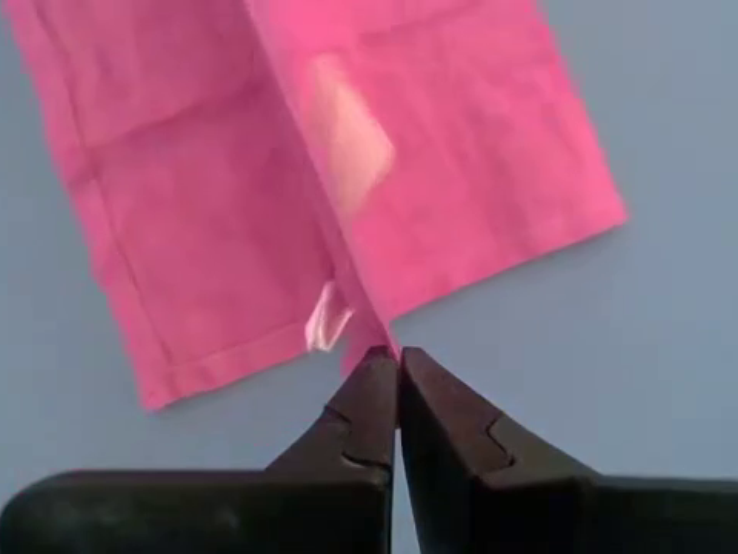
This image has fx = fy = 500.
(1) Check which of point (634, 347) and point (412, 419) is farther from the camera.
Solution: I think point (634, 347).
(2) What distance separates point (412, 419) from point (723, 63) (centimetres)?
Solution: About 25.6 cm.
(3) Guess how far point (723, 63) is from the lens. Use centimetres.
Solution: Depth: 24.2 cm.
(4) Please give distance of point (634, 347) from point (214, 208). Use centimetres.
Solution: ~19.9 cm
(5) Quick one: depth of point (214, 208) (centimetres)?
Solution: Somewhere near 21.7 cm.
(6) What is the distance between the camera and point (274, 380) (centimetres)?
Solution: Approximately 21.9 cm.
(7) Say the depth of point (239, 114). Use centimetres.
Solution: Roughly 21.9 cm from the viewpoint.
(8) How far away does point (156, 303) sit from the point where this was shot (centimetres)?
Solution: Maybe 21.4 cm.
